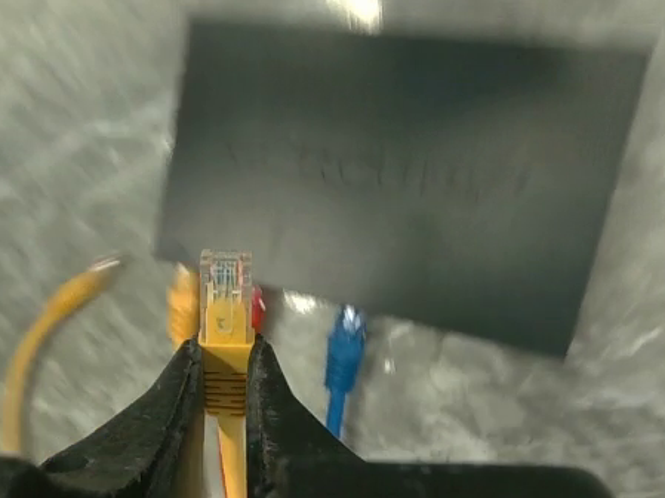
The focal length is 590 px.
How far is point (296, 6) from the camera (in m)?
0.237
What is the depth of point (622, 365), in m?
0.203
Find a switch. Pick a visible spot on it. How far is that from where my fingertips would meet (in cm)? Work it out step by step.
Where the fingertips would meet: pixel (227, 353), depth ≈ 14.9 cm
Switch: pixel (400, 197), depth ≈ 21.2 cm
Forward = object depth - fingertip depth = 21.2 - 14.9 = 6.3 cm
Right of the fingertips ≈ 6.1 cm
Down from the fingertips ≈ -4.9 cm
Straight-line distance = sqrt(forward^2 + right^2 + down^2) = sqrt(6.3^2 + 6.1^2 + (-4.9)^2) = 10.0 cm
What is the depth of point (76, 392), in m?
0.300
